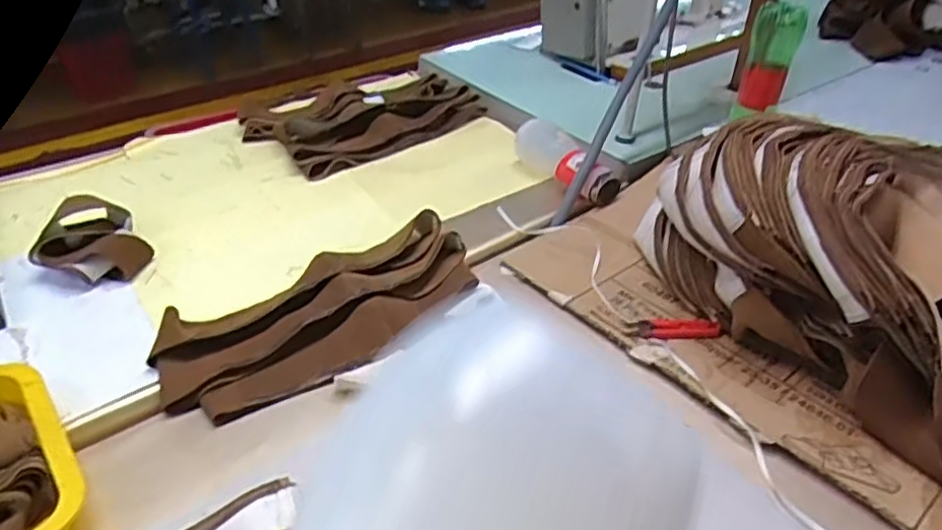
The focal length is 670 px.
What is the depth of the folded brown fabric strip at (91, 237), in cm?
78.4
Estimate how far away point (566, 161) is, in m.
0.929
